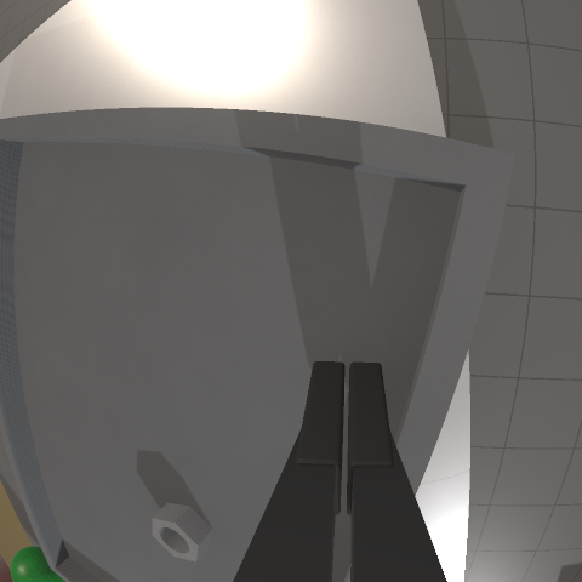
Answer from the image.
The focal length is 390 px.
From the hand camera's perspective, the ball is offset from the gripper centerline by 16.9 centimetres down.
From the hand camera's perspective, the tray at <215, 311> is offset from the gripper centerline by 1.3 centimetres up.
From the hand camera's perspective, the nut is offset from the gripper centerline by 6.0 centimetres down.
From the hand camera's perspective, the spot at <380, 260> is offset from the gripper centerline by 2.9 centimetres up.
From the hand camera's perspective, the spot at <117, 68> is offset from the gripper centerline by 8.6 centimetres up.
From the hand camera's perspective, the spot at <118, 70> is offset from the gripper centerline by 8.5 centimetres up.
